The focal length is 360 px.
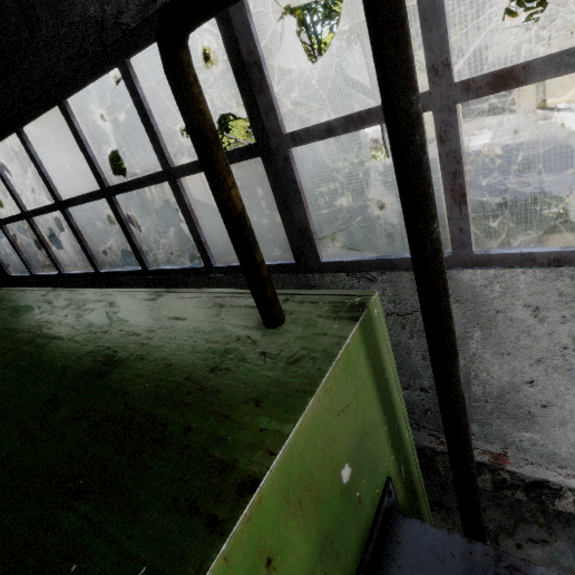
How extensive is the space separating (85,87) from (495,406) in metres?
5.25

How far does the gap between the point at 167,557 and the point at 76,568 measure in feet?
1.02

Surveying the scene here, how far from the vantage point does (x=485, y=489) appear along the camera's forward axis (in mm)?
3816

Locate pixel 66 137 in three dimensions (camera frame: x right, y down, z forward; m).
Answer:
(-9.91, -6.76, 15.78)

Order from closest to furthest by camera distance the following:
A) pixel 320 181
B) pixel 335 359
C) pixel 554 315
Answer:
pixel 335 359, pixel 554 315, pixel 320 181

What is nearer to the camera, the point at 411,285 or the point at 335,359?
the point at 335,359

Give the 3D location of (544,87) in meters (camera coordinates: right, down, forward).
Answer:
(13.88, -10.82, 18.38)

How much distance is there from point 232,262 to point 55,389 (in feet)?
7.52

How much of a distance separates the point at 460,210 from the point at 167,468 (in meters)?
2.37

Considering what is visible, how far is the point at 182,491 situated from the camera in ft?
4.17

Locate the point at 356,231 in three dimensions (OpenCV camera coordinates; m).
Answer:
(2.33, -1.93, 11.94)

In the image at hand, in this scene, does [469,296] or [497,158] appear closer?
[469,296]

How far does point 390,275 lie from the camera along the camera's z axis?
3034mm

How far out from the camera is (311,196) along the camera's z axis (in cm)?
1674

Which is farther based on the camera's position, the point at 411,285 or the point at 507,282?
the point at 411,285

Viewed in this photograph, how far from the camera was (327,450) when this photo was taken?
1.55m

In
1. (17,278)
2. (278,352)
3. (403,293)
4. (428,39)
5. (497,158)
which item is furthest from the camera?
(497,158)

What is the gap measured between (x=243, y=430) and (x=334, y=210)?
537 inches

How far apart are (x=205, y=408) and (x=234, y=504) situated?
1.66 feet

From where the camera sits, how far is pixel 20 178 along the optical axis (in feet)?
248

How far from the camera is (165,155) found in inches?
145

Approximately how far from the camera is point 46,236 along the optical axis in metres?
6.30

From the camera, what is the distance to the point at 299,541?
138 cm
